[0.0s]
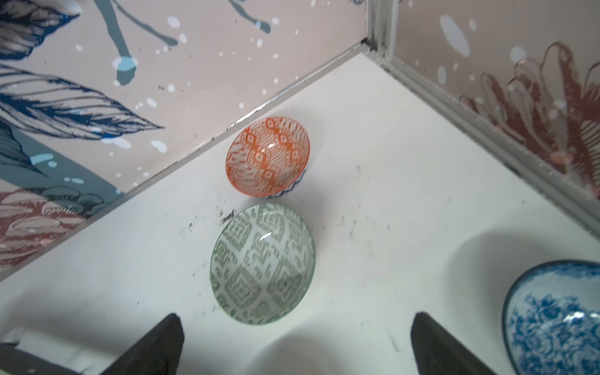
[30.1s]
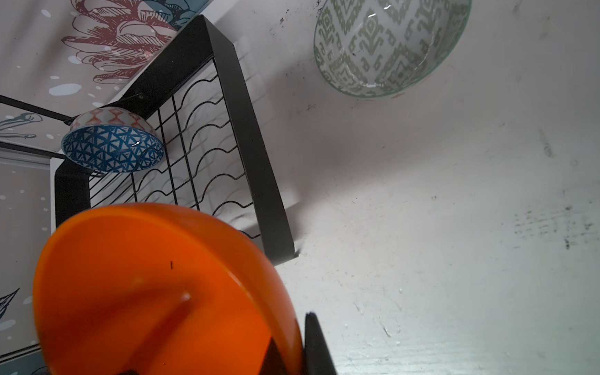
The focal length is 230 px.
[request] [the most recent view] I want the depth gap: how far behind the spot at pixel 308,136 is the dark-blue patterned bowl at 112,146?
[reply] Approximately 75 mm.
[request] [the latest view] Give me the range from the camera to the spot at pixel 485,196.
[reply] About 193 mm.
